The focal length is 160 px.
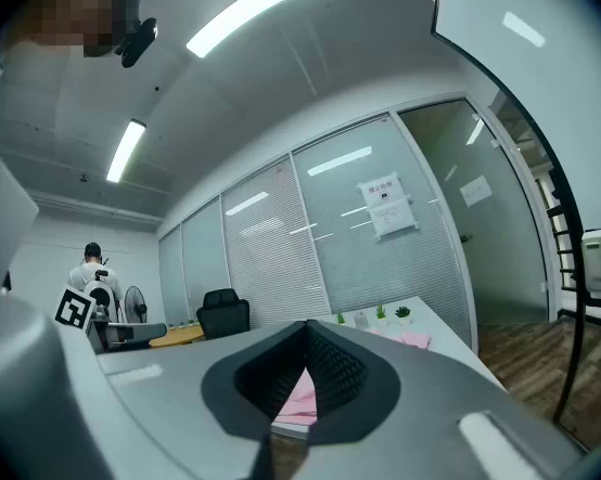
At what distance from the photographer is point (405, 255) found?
109.3cm

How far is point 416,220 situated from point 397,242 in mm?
223

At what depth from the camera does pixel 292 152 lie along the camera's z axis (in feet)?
5.276

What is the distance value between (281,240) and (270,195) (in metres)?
0.498

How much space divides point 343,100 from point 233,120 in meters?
1.599

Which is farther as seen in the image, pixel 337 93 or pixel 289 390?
pixel 337 93

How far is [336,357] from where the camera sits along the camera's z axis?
0.071 metres

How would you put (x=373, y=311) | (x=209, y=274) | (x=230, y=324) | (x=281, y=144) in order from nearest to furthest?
1. (x=373, y=311)
2. (x=230, y=324)
3. (x=281, y=144)
4. (x=209, y=274)

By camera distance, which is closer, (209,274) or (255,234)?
(255,234)

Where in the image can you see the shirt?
(301, 403)

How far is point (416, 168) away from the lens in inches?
43.44

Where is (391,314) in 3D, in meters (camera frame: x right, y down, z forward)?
(0.516, 0.430, 0.812)

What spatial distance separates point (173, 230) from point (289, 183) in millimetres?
2454

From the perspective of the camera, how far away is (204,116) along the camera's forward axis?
5.991ft

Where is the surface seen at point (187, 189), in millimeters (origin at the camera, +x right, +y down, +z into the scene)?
(-1953, -878, 2469)

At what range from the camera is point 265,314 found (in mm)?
1551

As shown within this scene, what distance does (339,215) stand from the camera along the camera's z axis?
134.9cm

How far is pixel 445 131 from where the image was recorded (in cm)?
105.3
